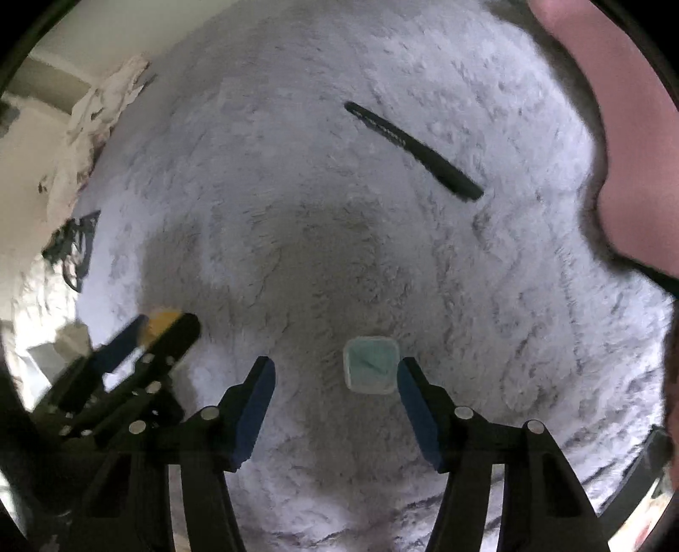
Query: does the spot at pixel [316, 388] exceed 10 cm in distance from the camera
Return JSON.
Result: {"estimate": true}
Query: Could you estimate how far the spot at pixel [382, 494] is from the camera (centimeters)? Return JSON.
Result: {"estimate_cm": 15.3}
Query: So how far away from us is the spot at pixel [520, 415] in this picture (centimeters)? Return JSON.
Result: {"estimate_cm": 13.1}
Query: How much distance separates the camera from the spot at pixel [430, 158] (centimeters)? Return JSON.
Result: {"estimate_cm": 16.7}
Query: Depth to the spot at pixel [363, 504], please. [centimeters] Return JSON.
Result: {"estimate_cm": 15.6}
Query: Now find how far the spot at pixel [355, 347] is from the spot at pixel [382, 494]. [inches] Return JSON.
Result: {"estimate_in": 4.7}
